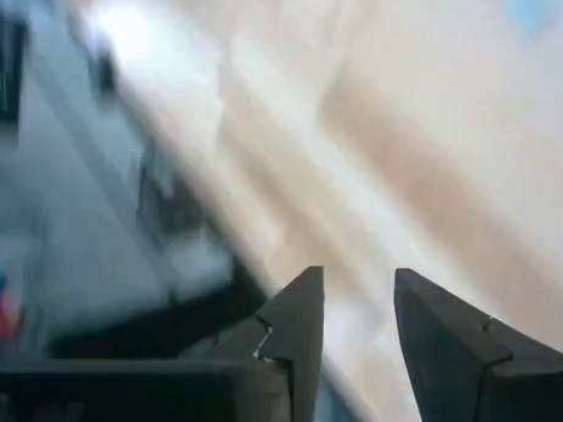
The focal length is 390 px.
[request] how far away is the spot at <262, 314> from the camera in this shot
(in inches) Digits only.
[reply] 3.0
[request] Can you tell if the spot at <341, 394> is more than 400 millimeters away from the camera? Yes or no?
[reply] No.
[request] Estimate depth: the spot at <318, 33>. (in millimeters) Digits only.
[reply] 265
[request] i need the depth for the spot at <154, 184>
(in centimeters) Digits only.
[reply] 37.1
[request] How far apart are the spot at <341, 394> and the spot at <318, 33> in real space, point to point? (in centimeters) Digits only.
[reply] 27.0
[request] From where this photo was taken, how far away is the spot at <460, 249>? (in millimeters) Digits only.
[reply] 223
